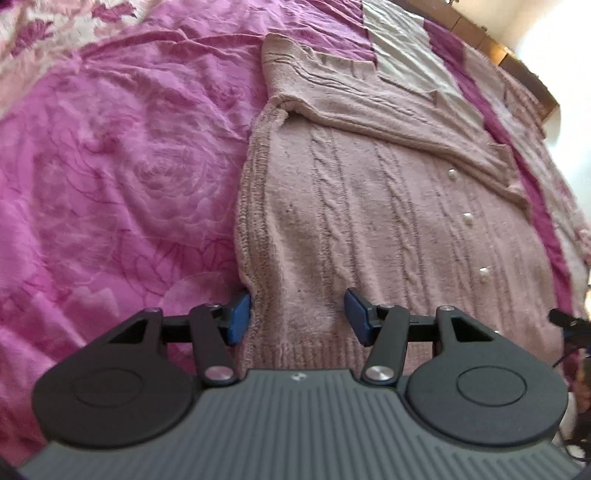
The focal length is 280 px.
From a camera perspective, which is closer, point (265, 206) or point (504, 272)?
point (265, 206)

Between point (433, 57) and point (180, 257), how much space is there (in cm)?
87.7

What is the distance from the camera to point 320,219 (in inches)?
7.34

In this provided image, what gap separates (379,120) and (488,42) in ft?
8.533

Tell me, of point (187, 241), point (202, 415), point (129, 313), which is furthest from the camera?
point (187, 241)

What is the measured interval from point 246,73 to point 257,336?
26.8 centimetres

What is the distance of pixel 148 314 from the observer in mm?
85

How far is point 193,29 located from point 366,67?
27.6 cm

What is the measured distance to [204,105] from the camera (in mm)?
209

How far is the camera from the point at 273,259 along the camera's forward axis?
0.148m

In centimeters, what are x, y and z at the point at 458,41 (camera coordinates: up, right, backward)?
(76.1, 65.4, -79.0)

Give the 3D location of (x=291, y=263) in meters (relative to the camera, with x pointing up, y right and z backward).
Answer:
(-0.022, -0.005, -0.162)

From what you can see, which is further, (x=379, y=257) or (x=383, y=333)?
(x=379, y=257)

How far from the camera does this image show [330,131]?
25.6cm

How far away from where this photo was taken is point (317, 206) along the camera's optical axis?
191 mm

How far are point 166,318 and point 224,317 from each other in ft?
0.074

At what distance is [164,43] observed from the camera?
0.863 feet

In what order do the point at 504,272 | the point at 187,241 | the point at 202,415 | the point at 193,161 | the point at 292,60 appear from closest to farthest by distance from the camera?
the point at 202,415
the point at 187,241
the point at 193,161
the point at 504,272
the point at 292,60

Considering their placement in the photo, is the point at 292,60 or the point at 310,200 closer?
the point at 310,200

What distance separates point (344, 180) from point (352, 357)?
138 mm

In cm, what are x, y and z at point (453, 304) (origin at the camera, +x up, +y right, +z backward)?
(-6.4, 12.8, -19.6)

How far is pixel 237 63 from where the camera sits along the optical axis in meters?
0.274
